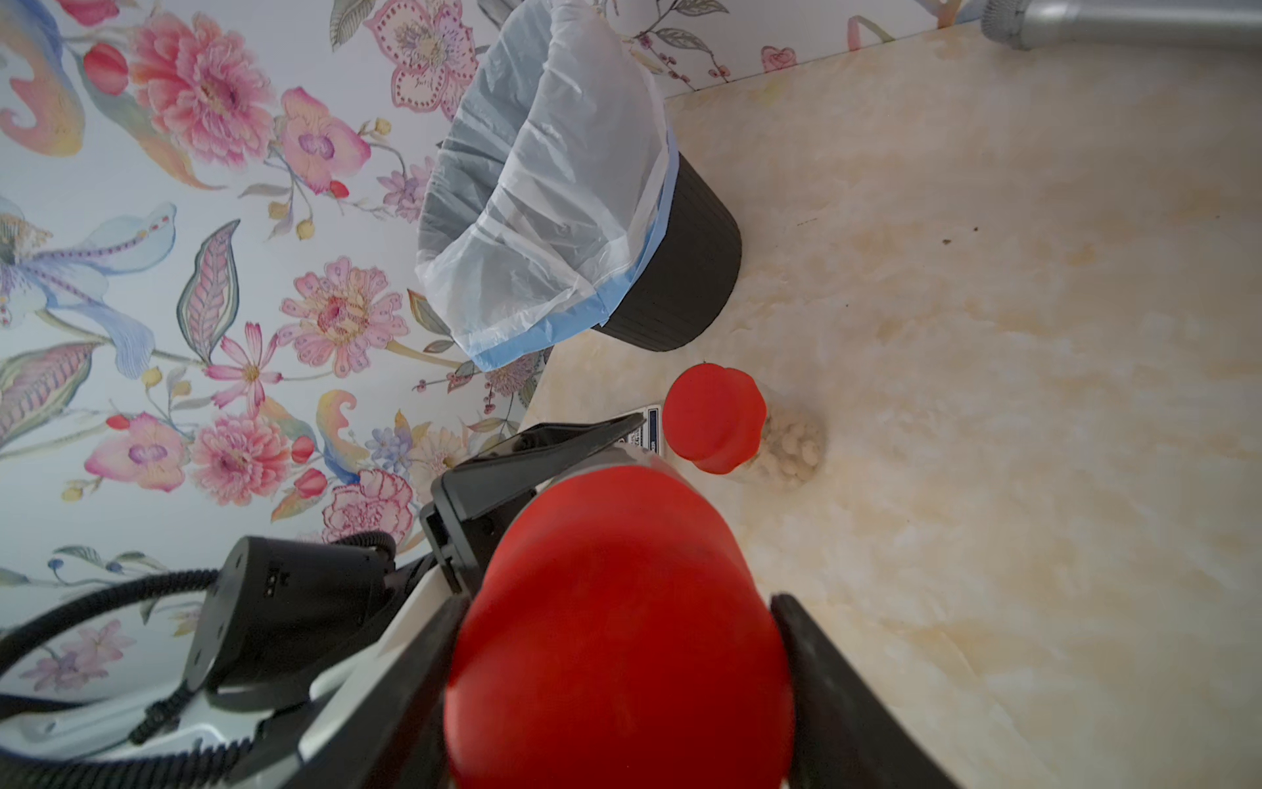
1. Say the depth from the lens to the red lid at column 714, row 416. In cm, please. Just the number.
29.8
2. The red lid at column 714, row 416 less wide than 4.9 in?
Yep
